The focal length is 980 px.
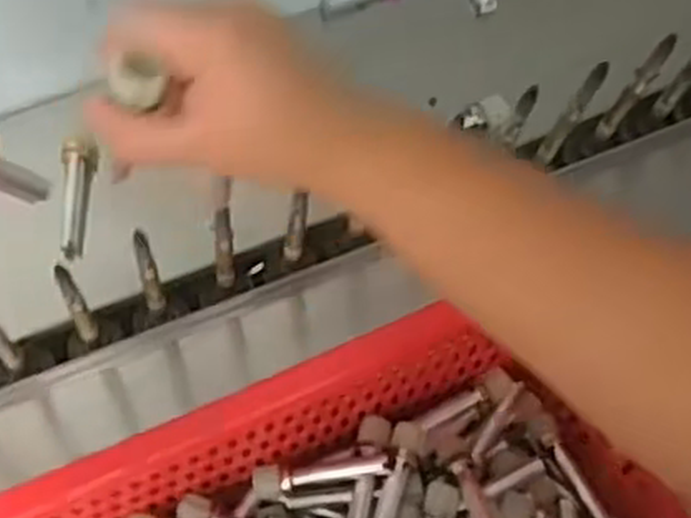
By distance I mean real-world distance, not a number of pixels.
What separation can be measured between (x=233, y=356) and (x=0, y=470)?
0.622 ft

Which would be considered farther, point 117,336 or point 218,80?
point 117,336

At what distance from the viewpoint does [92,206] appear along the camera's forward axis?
702 mm

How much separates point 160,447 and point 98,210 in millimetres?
180

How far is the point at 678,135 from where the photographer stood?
0.758 metres

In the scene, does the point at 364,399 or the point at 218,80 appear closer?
the point at 218,80

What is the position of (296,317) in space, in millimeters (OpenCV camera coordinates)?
(-38, 45, 764)

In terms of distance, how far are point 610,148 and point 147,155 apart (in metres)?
0.460

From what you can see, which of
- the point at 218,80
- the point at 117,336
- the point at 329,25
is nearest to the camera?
the point at 218,80

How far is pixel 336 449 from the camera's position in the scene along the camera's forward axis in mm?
736

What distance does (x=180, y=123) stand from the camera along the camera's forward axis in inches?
15.81

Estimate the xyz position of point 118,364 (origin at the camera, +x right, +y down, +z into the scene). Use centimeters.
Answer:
(-16.7, 7.8, 71.9)

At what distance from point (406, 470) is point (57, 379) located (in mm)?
256

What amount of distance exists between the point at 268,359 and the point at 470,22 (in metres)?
0.316

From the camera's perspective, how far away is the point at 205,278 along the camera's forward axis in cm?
69.3

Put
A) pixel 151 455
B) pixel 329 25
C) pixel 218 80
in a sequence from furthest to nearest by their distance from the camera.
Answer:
pixel 329 25 > pixel 151 455 > pixel 218 80

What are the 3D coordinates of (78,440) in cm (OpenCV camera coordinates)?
(-19.8, 13.5, 72.7)

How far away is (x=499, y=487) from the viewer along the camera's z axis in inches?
28.05

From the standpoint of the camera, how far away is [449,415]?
2.424 ft

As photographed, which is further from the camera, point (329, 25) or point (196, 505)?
point (329, 25)

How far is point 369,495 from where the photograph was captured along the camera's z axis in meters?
0.695

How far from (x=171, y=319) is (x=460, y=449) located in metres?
0.227

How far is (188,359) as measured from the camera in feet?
2.439
